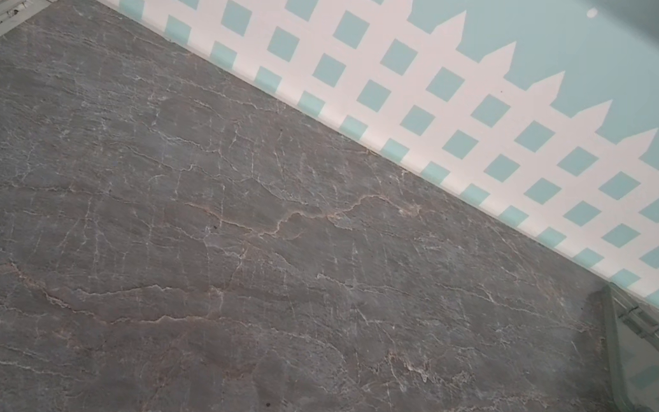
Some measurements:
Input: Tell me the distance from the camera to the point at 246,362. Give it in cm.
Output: 28.3
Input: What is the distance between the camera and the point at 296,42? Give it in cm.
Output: 48.3
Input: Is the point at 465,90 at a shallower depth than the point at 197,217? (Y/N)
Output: N.
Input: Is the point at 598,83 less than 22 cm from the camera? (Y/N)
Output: N.
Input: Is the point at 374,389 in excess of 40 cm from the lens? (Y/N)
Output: N.
